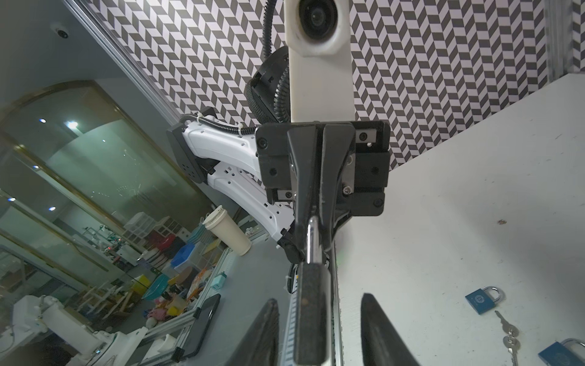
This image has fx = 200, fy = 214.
In the real world, the longest dimension of the dark padlock at column 480, row 300 is about 47 millimetres.
The vector from the key at column 510, row 329 to the dark padlock at column 480, row 300 has a length of 40 millimetres.
